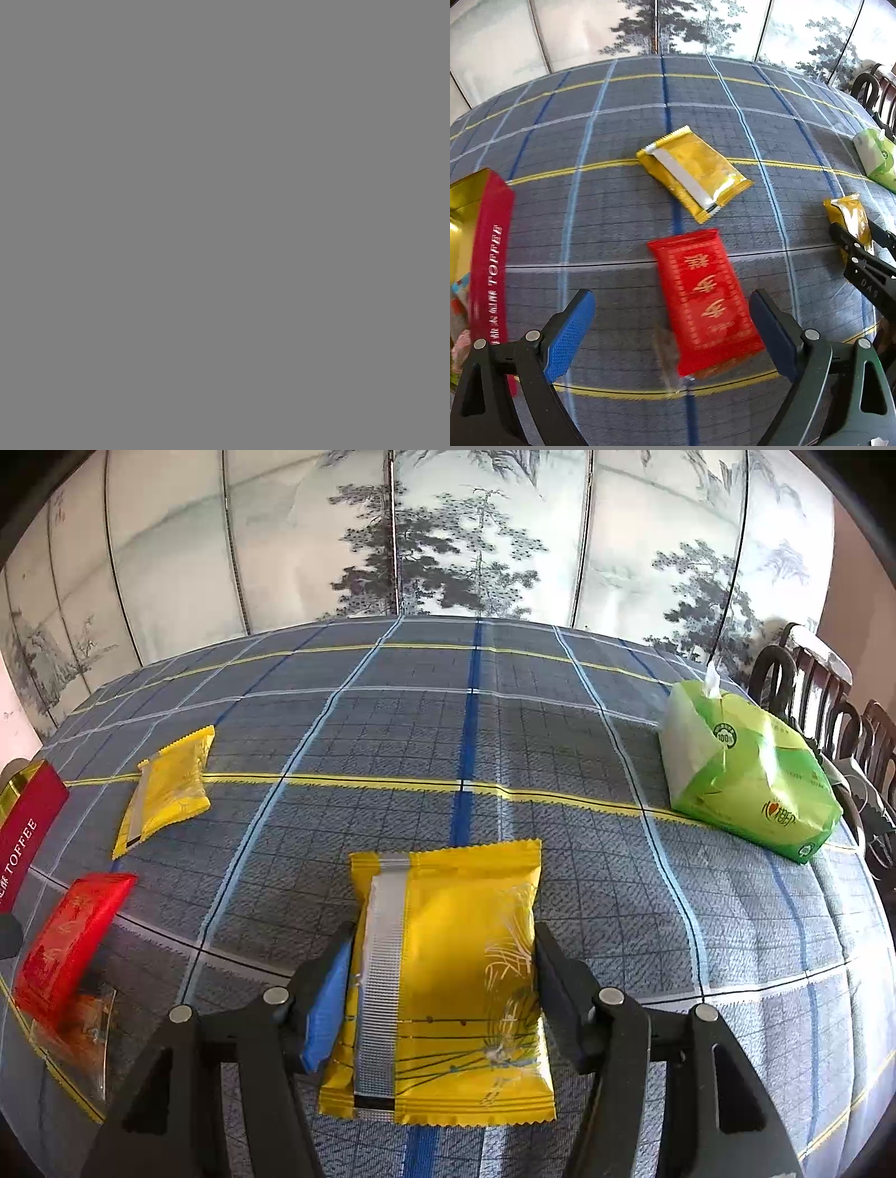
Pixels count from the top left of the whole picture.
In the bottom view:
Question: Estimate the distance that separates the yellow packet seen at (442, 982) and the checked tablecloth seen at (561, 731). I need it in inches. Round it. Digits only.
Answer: 7

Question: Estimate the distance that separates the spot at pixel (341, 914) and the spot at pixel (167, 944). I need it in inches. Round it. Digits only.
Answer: 4

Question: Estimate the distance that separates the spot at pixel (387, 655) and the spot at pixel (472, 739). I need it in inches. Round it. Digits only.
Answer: 7

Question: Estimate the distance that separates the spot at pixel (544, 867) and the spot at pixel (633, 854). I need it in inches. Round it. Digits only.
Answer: 2

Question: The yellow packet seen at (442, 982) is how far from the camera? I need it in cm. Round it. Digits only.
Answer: 9

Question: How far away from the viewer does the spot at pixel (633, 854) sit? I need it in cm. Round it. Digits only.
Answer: 15

